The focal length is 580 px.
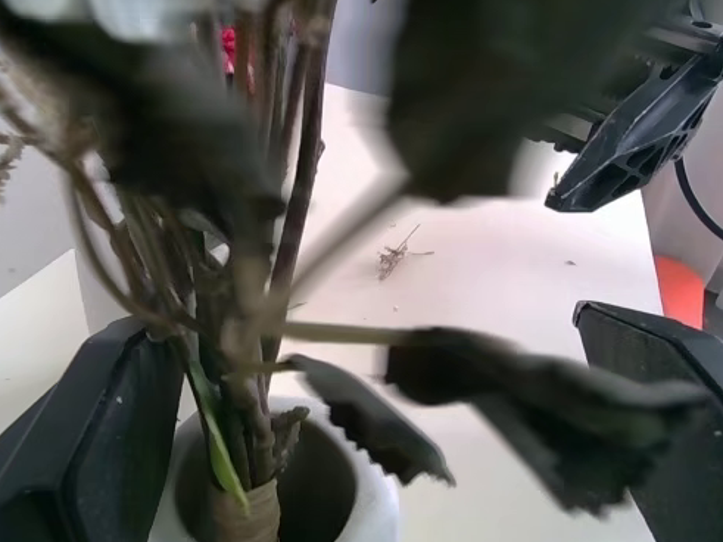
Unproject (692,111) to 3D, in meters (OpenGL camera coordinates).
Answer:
(0.092, 0.045, -0.166)

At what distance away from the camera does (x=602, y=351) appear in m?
0.097

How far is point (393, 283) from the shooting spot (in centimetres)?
39.1

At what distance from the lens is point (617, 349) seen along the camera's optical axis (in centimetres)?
9.2

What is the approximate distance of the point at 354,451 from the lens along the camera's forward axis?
9.4cm

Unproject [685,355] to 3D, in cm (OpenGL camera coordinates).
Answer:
(4.2, -1.1, -7.7)

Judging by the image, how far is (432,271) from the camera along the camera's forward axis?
0.409 m

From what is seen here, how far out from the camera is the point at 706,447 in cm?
7.0

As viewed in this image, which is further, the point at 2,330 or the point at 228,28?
the point at 2,330

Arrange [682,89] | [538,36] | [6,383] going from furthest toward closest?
[6,383] > [682,89] > [538,36]

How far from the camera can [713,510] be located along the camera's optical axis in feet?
0.227

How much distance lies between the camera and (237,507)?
86 mm

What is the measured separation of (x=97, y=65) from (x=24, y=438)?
0.132ft

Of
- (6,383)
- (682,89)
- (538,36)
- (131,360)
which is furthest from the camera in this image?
(6,383)

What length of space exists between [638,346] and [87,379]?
76 millimetres

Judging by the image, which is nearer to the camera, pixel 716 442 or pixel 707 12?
pixel 716 442

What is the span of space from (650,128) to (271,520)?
0.445 feet

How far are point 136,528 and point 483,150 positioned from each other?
6.2 centimetres

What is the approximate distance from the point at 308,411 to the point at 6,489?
5.2cm

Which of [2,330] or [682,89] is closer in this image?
[682,89]

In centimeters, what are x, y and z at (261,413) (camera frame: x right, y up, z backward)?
(-1.5, -2.1, -8.3)

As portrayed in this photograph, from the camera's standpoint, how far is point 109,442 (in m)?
0.065
